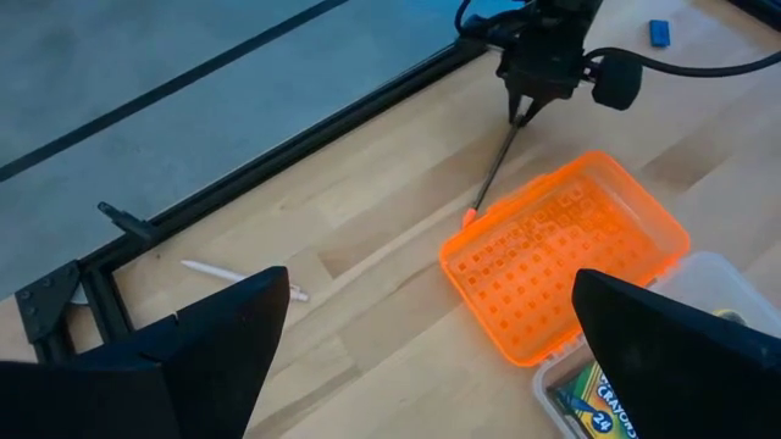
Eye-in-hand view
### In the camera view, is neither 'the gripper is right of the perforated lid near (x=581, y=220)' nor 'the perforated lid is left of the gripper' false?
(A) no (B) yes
A

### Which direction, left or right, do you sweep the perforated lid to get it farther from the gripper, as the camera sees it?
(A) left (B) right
B

